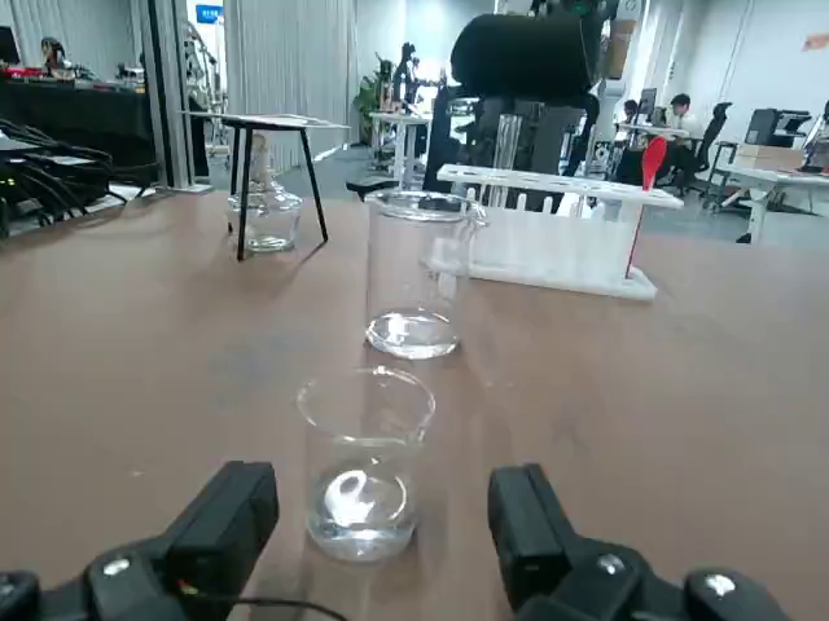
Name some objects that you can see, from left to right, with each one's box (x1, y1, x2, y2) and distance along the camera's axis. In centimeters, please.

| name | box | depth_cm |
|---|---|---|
| clear glass beaker | [297, 366, 435, 561] | 26.3 |
| green potted plant | [354, 57, 392, 145] | 570.3 |
| clear glass beaker | [367, 190, 484, 360] | 30.5 |
| white desk | [370, 113, 431, 189] | 494.3 |
| black office chair | [424, 0, 618, 193] | 134.8 |
| white test tube rack | [438, 164, 684, 300] | 49.3 |
| cardboard box | [608, 19, 637, 80] | 201.4 |
| red spoon | [626, 137, 667, 278] | 48.4 |
| black office chair | [657, 102, 732, 194] | 584.2 |
| white desk | [718, 164, 829, 243] | 205.3 |
| cardboard box | [734, 144, 804, 171] | 231.4 |

